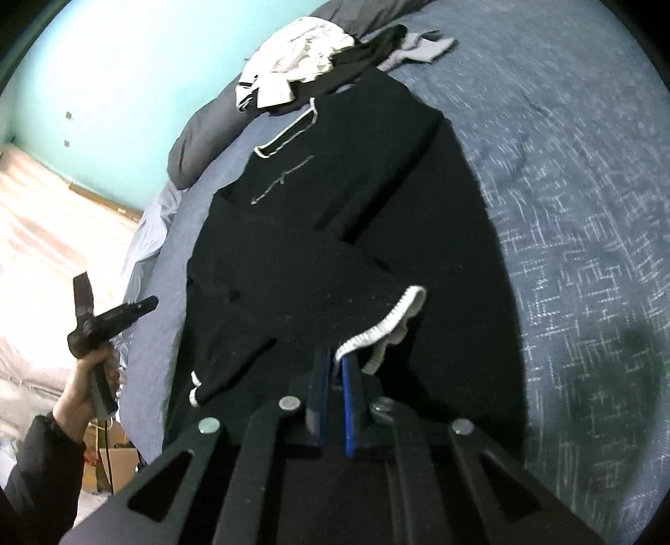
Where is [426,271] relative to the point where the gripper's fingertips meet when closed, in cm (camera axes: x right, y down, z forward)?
(5.3, -4.6, 1.5)

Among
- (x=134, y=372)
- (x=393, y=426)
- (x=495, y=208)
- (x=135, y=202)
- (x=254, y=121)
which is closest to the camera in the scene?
(x=393, y=426)

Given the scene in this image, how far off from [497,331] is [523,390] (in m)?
0.03

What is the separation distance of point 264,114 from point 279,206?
2.140 ft

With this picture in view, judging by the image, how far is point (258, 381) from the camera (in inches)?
8.37

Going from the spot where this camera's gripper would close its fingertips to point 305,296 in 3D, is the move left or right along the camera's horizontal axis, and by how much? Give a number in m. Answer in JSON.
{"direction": "left", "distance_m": 0.022}

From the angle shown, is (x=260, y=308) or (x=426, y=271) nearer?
(x=426, y=271)

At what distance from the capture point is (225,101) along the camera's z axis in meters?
0.72

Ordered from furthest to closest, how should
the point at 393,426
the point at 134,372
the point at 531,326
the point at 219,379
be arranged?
the point at 134,372, the point at 219,379, the point at 531,326, the point at 393,426

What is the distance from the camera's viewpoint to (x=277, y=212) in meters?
0.29

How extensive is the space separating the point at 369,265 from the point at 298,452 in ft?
0.38

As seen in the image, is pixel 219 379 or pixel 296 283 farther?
pixel 219 379

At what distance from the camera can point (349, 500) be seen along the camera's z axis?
0.11m

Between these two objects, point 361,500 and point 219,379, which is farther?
point 219,379

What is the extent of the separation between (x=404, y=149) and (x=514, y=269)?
129 mm

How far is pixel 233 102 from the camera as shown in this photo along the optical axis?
2.291 feet

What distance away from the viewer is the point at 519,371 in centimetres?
9.2

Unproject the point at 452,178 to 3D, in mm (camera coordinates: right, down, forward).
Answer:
(82, -76, 155)

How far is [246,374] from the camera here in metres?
0.23

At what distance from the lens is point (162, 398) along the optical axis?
371 mm

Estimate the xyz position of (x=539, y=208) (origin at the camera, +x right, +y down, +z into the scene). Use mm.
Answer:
(123, -48, 113)

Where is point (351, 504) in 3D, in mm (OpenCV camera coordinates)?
(10, 123, 108)

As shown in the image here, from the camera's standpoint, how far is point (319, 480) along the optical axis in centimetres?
12.7

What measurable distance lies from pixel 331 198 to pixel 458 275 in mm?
141

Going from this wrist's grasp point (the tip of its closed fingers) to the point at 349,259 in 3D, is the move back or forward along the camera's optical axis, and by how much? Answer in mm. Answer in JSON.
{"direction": "forward", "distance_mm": 38}

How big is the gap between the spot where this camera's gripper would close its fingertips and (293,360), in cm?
7.9

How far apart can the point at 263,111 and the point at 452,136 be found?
80.2 cm
